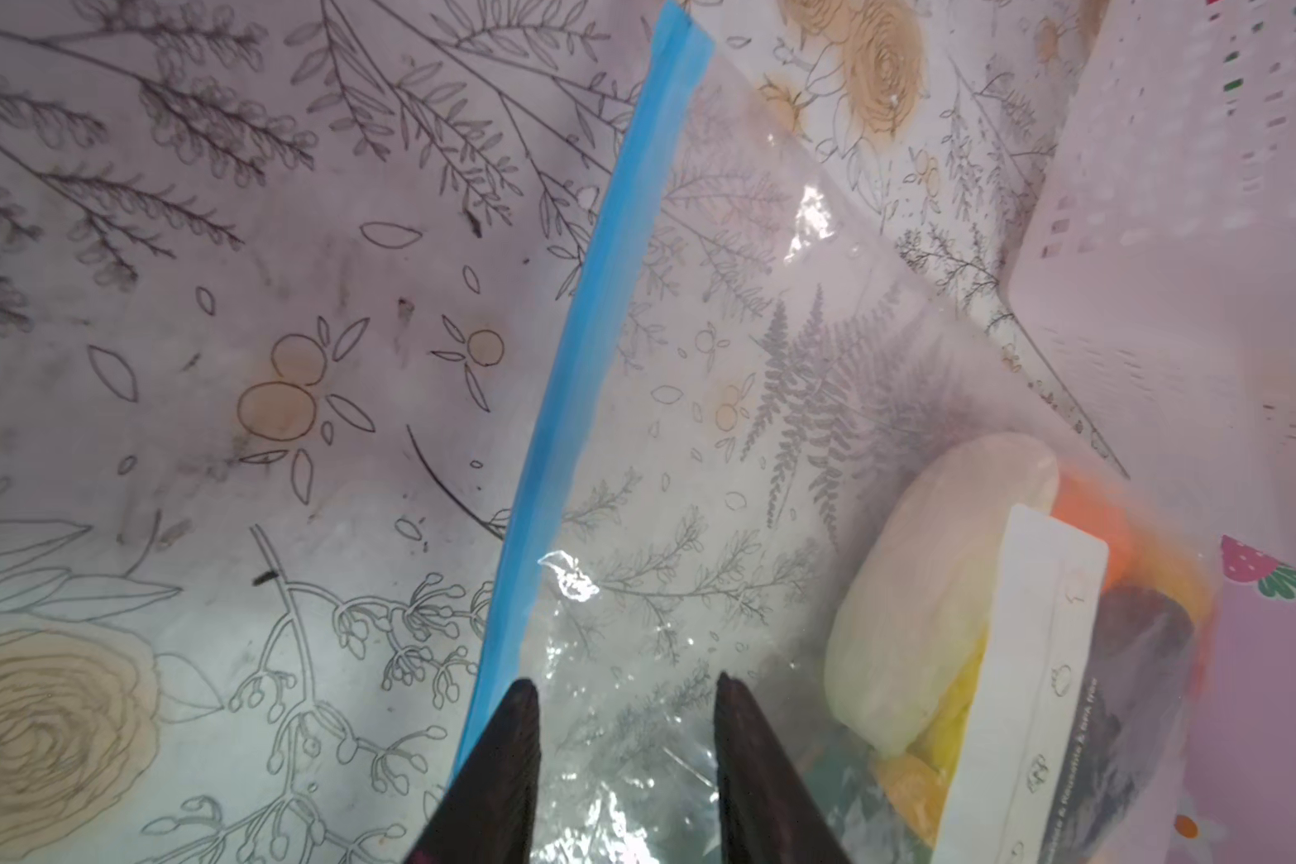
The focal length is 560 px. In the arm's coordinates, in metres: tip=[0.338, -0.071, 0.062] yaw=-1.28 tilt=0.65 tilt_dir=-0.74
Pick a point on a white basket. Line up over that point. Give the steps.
White basket: at (1230, 283)
Going straight down, the gripper lands at: (507, 584)
Error right in the picture ≈ 0.203 m
Error up in the picture ≈ 0.070 m
Picture right, in the arm's axes = (cos(yaw), sin(yaw)) = (cos(-1.28), sin(-1.28)) = (0.287, -0.958)
Picture up, in the arm's axes = (-sin(yaw), cos(yaw)) = (0.958, 0.287)
Move = error right · picture right + error up · picture up = 0.203 · (0.287, -0.958) + 0.070 · (0.958, 0.287) = (0.125, -0.174) m
Goal = tip + move = (0.338, -0.071) + (0.125, -0.174) = (0.463, -0.245) m
Length of the move = √(0.125² + (-0.174)²) = 0.214 m
Lined up already (within 0.02 m)? 0.214 ≥ 0.02, so no
